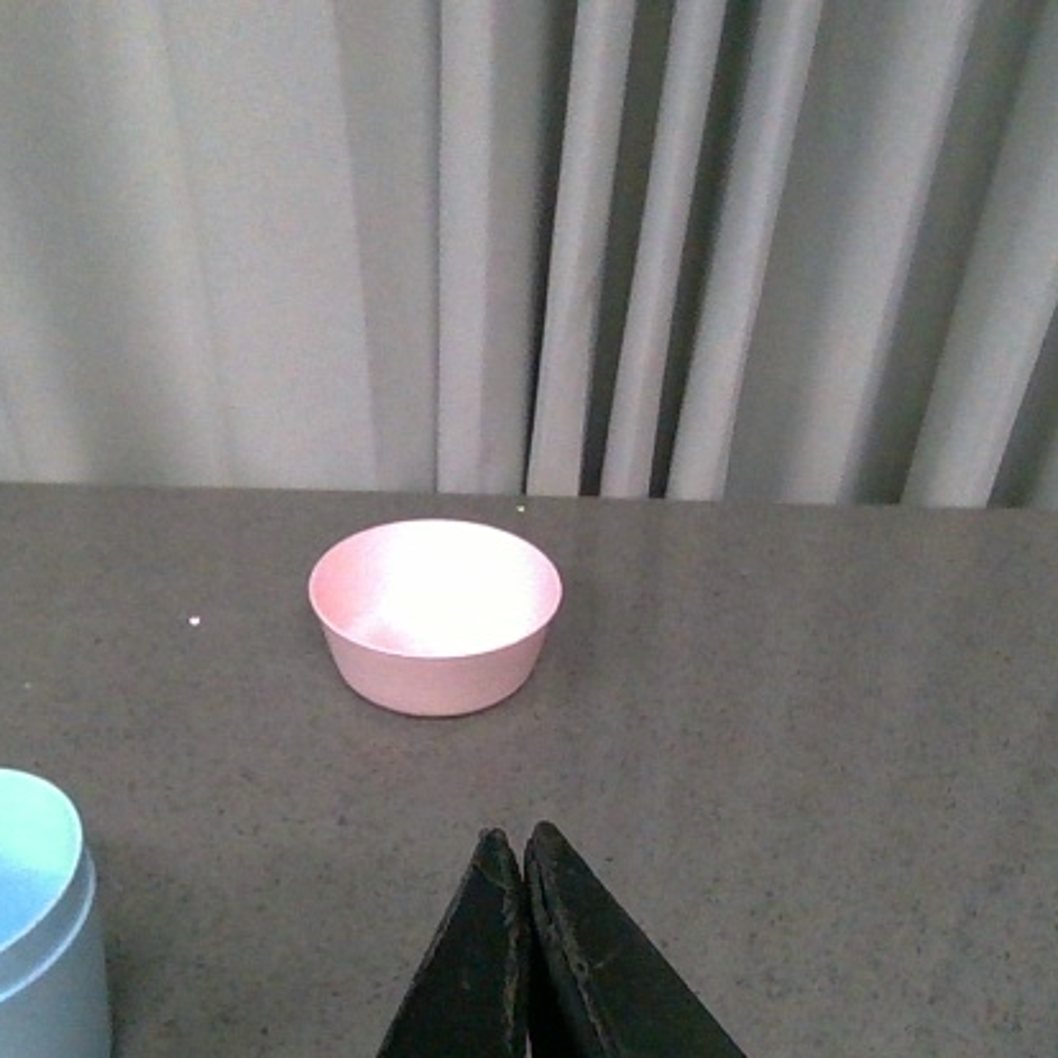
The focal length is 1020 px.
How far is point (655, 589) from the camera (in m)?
0.58
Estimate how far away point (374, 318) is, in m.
0.61
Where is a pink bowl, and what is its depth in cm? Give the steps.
Position in the image: (438, 612)
Opposite edges: (318, 617), (550, 617)
Size in the image = 550 − 318 = 232 px
Actual size ≈ 11.1 cm
Distance from the camera = focal length × actual size ÷ size in the image = 1020 × 11.1 ÷ 232 = 48.8 cm
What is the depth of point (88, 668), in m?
0.51
